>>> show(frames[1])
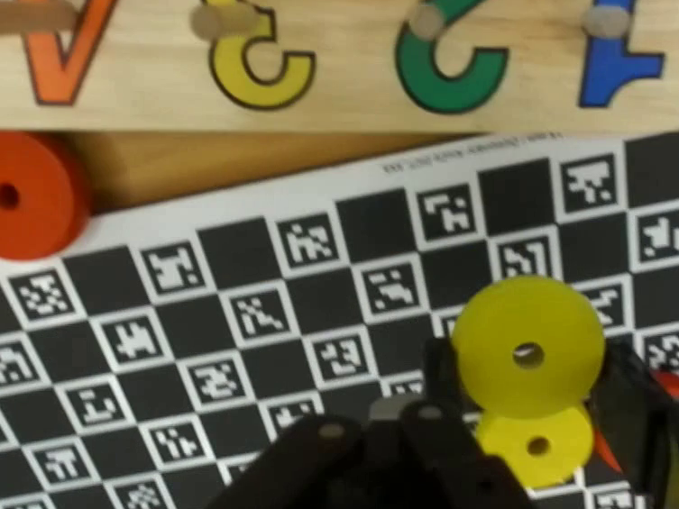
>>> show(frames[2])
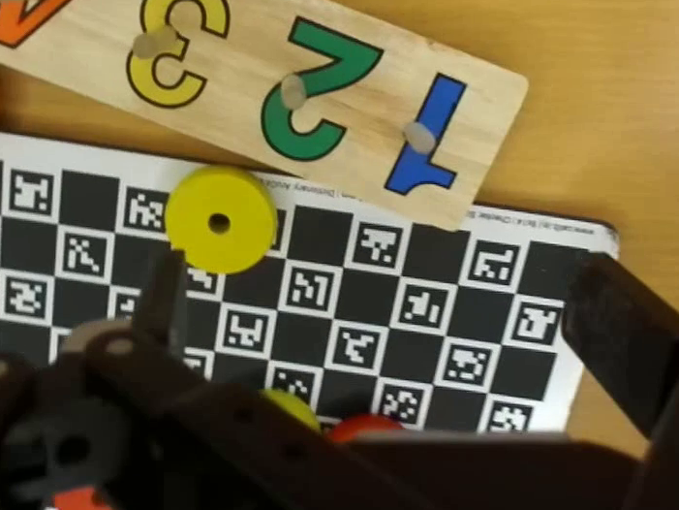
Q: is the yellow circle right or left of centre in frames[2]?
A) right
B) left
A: B
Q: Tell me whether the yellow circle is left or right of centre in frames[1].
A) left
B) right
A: B
